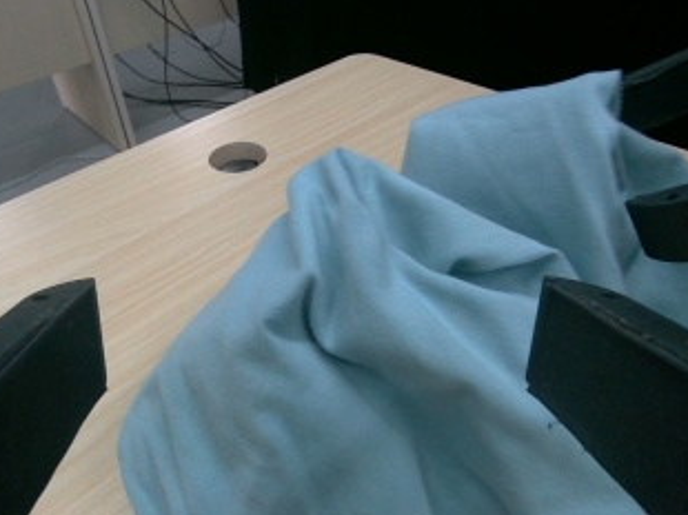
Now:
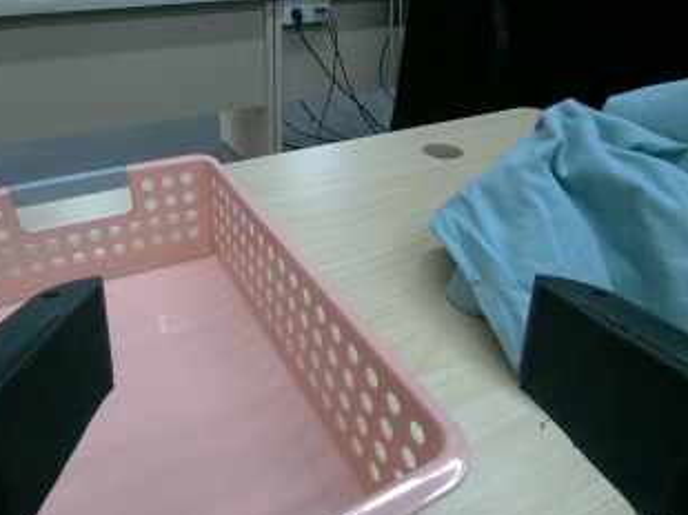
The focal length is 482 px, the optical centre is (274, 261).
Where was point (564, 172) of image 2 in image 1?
[330, 339]
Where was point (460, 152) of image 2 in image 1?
[263, 153]
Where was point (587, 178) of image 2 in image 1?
[371, 358]
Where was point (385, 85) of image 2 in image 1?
[229, 13]
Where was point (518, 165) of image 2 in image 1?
[234, 344]
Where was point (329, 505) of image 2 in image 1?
out of view
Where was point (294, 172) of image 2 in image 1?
out of view
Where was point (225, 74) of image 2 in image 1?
[25, 32]
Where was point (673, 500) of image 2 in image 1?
on the gripper
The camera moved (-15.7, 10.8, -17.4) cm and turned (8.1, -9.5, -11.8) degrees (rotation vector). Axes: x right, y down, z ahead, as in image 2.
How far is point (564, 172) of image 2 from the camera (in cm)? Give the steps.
Match in image 1: (330, 339)
Lens distortion: small
Corrected for the turn = (330, 339) rotated by (-8.1, 9.5, 11.8) degrees = (391, 434)
Shift in y = 434 − 172 = 262 px
Pixels from centre = 434 − 261 = 173 px
Depth = (focal length × move down − pixels from centre × move ahead) / shift = (482 × 10.8 − 173 × (-17.4)) / 262 = (5205.6 − (-3010.2)) / 262 = 8215.8 / 262 = 31.4 cm
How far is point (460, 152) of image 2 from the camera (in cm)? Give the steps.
Match in image 1: (263, 153)
Lens distortion: small
Corrected for the turn = (263, 153) rotated by (-8.1, 9.5, 11.8) degrees = (358, 230)
Shift in x = 358 − 460 = -102 px
Pixels from centre = 358 − 274 = 84 px
Depth = (focal length × move right − pixels from centre × move ahead) / shift = (482 × (-15.7) − 84 × (-17.4)) / (-102) = (-7567.4 − (-1461.6)) / (-102) = -6105.8 / (-102) = 59.9 cm
